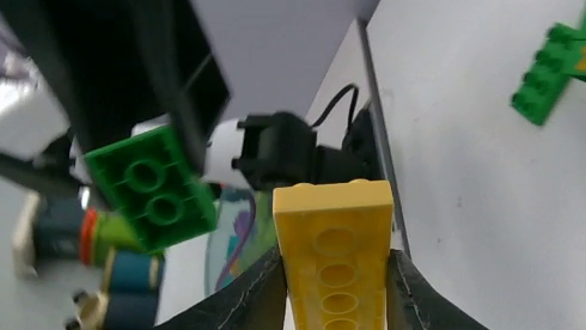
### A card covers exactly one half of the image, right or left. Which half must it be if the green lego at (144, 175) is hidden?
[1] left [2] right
1

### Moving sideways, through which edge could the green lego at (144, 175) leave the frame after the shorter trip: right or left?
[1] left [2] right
1

